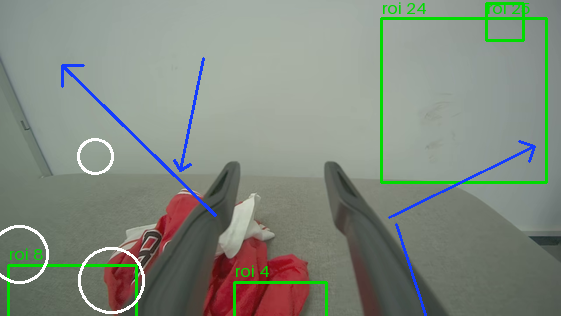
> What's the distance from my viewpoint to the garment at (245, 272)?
0.203 meters
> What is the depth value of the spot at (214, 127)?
0.672 meters
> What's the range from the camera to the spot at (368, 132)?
0.623 meters
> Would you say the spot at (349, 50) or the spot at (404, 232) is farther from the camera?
The spot at (349, 50)
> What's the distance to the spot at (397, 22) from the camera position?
0.519 meters
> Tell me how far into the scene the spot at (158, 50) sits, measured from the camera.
0.610 meters
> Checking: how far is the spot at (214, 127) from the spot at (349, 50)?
0.446 meters
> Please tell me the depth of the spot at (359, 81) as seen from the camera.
0.578 meters
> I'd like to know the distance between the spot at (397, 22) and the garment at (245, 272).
0.635 meters
